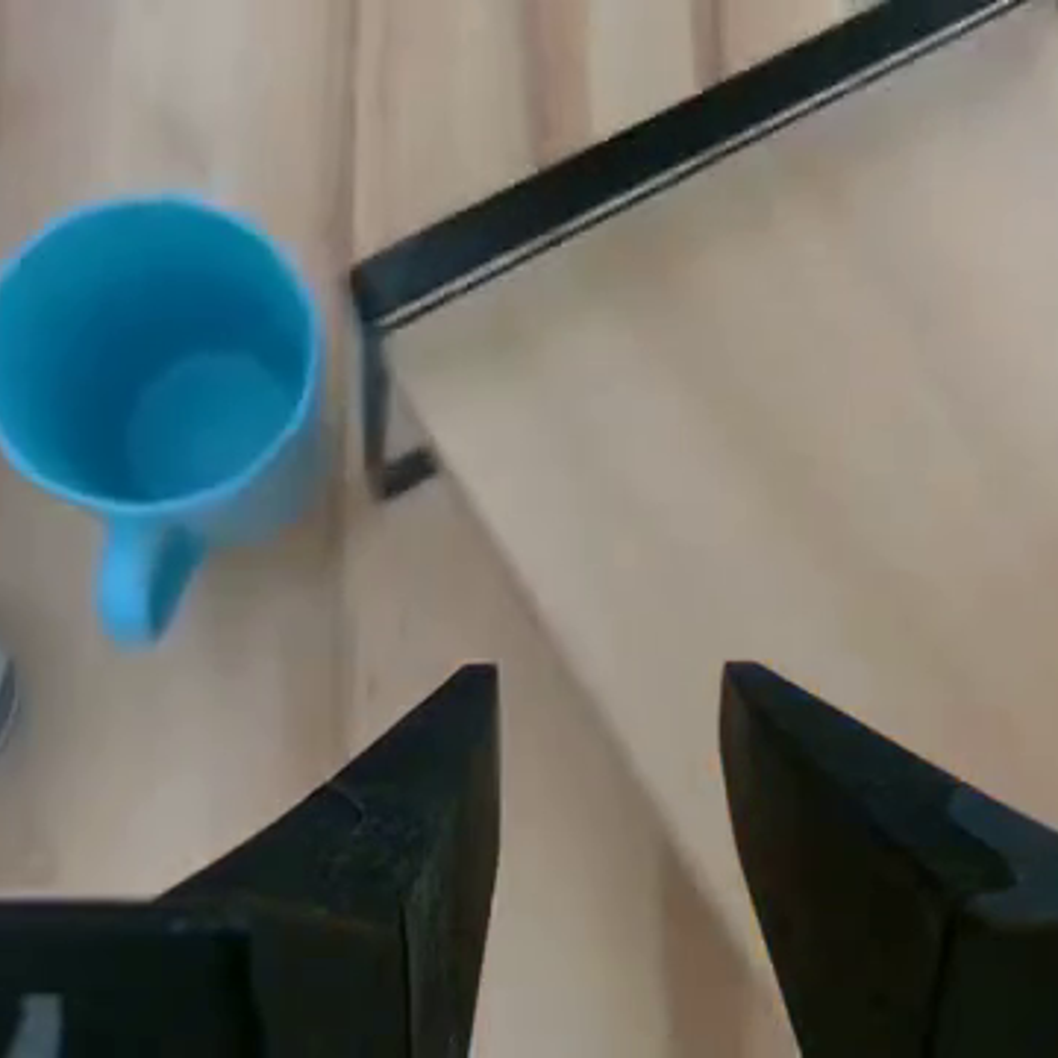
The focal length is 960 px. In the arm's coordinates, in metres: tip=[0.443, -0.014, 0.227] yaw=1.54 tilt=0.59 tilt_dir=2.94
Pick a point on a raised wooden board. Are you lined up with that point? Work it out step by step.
Raised wooden board: at (891, 383)
Where the gripper would land: (533, 718)
Gap right in the picture ≈ 0.082 m
Gap up in the picture ≈ 0.075 m
Picture right, in the arm's axes = (cos(yaw), sin(yaw)) = (cos(1.54), sin(1.54)) = (0.031, 1.000)
Picture up, in the arm's axes = (-sin(yaw), cos(yaw)) = (-1.000, 0.031)
Move = gap right × picture right + gap up × picture up = 0.082 × (0.031, 1.000) + 0.075 × (-1.000, 0.031) = (-0.072, 0.084) m
Target = tip + move = (0.443, -0.014) + (-0.072, 0.084) = (0.371, 0.070) m
Distance to move = √((-0.072)² + 0.084²) = 0.111 m
Lined up (within 0.02 m)? 0.111 ≥ 0.02, so no
